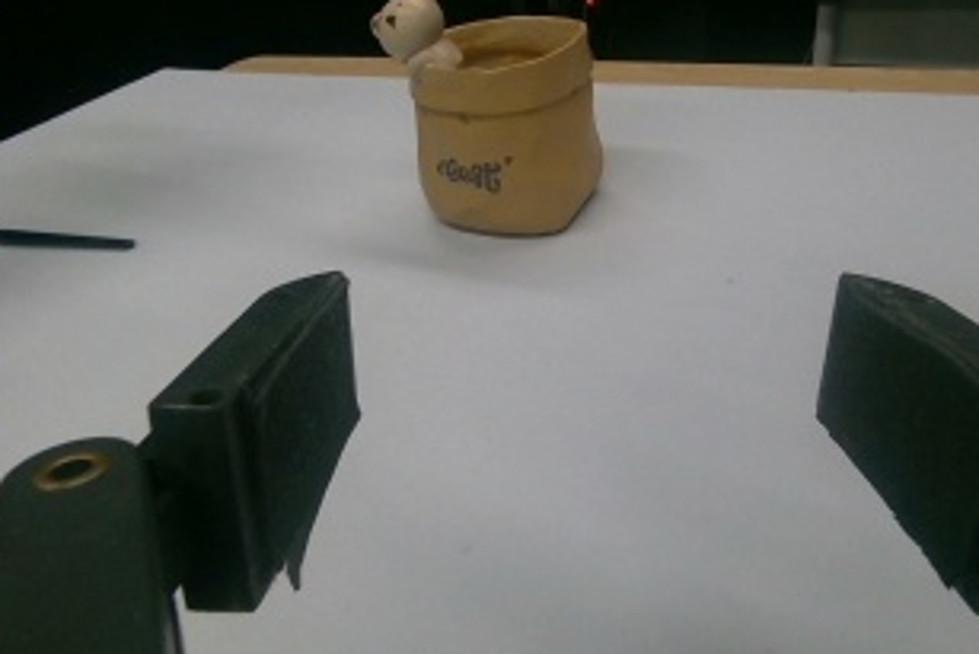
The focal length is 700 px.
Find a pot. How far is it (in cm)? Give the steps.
Pixel: (508, 129)
Edge pixels: (419, 135), (594, 119)
Size in the image = sqrt((594 - 419)^2 + (135 - 119)^2) = 176 px
Physical size ≈ 7.4 cm
Depth = focal length * physical size / size in the image = 700 * 7.4 / 176 = 29.4 cm
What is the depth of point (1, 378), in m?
0.283
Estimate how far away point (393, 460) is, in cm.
21.4
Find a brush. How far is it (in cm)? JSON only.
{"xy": [23, 237], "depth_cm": 38.4}
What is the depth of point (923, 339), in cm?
7.9
